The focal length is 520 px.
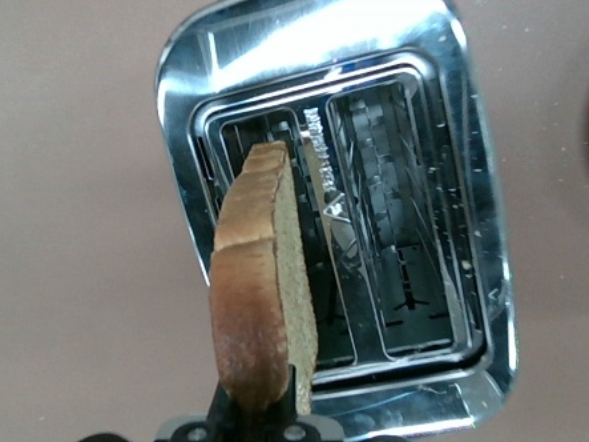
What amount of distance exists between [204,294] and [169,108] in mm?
267

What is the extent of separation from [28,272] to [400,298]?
1.238 feet

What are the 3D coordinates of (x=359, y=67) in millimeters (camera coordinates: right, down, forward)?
(29, -68, 224)

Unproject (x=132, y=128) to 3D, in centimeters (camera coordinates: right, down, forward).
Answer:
(-13.7, -7.8, 43.1)

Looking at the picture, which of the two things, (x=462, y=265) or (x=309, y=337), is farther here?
(x=462, y=265)

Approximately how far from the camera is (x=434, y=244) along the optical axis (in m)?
0.25

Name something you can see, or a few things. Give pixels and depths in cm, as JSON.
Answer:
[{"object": "top slice", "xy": [262, 285], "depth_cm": 13.7}]

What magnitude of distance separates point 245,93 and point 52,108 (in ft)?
0.90

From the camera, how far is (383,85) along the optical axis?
0.23 m

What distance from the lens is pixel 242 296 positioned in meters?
0.14

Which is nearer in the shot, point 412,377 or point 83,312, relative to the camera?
point 412,377

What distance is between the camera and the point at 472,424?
10.99 inches

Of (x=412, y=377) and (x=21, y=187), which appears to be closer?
(x=412, y=377)

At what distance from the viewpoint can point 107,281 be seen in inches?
18.92

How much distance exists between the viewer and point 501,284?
253 millimetres

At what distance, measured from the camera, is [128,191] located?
44.9cm

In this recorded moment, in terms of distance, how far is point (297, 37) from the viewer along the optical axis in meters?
0.22

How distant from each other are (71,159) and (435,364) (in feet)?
1.13
